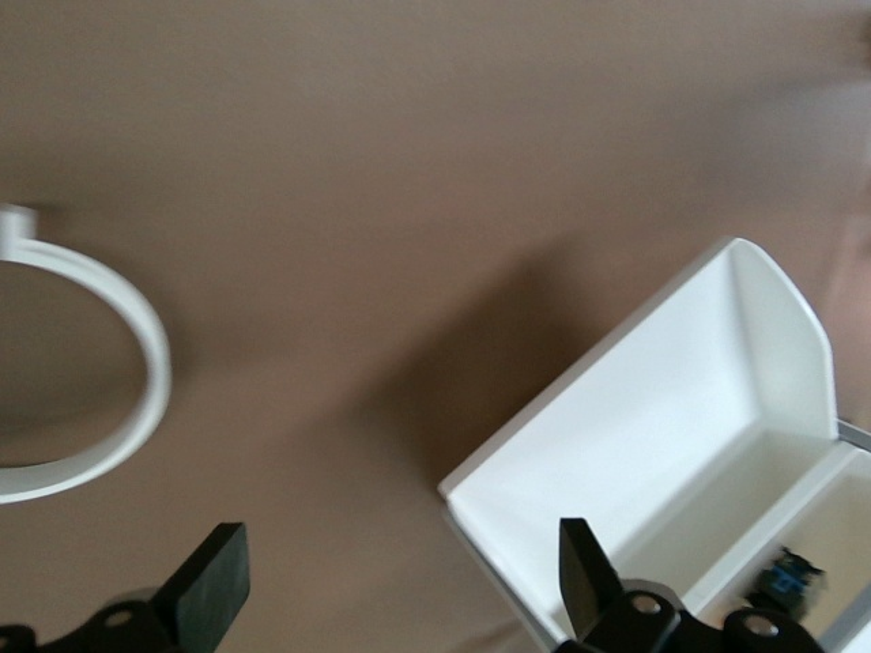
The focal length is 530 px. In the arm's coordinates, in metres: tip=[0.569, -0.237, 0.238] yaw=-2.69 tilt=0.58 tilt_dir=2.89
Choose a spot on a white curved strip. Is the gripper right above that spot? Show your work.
White curved strip: at (22, 483)
Going straight down, the gripper lands at: (263, 286)
Gap right in the image ~ -0.166 m
Gap up in the image ~ -0.096 m
Image right, in the arm's axes = (cos(yaw), sin(yaw)) = (cos(-2.69), sin(-2.69)) = (-0.900, -0.436)
Image up, in the arm's axes = (-sin(yaw), cos(yaw)) = (0.436, -0.900)
Move = gap right * image right + gap up * image up = -0.166 * (-0.900, -0.436) + (-0.096) * (0.436, -0.900) = (0.108, 0.159) m
New position = tip + move = (0.569, -0.237) + (0.108, 0.159) = (0.677, -0.078) m
Length of the move = sqrt(0.108**2 + 0.159**2) = 0.192 m
Lined up (within 0.02 m)? 0.192 >= 0.02, so no
